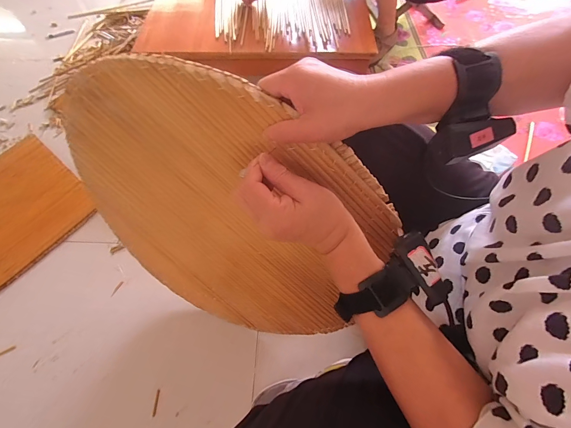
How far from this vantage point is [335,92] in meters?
0.249

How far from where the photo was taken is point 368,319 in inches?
10.58

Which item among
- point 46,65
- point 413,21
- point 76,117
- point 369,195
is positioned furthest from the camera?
point 413,21

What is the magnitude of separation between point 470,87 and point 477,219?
188 mm

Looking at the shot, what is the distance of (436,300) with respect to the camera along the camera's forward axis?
278mm

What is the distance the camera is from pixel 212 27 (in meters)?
0.851

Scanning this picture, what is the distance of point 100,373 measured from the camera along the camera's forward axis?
0.682m

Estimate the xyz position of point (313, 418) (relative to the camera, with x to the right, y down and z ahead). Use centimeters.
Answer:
(3.1, 22.5, 31.7)

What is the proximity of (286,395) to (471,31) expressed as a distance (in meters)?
1.602

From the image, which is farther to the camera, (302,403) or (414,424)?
(302,403)

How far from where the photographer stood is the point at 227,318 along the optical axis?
685 millimetres

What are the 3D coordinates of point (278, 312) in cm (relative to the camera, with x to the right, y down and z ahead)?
(-1.4, 19.9, 58.0)

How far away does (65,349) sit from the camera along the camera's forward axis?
0.697m

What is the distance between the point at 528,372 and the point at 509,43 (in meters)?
0.260

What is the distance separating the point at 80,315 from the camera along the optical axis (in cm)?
72.9

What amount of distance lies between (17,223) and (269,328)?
0.820 meters

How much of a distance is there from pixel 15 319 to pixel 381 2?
1.478 meters

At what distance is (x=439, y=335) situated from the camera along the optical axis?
273 millimetres

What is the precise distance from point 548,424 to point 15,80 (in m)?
1.695

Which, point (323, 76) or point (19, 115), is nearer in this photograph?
point (323, 76)

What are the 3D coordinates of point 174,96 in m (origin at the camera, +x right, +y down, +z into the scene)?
(-0.120, -0.127, 0.310)

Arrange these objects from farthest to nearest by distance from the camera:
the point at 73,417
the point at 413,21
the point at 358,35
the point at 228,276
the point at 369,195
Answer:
the point at 413,21 > the point at 358,35 > the point at 73,417 > the point at 228,276 > the point at 369,195

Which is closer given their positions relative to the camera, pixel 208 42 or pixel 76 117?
pixel 76 117
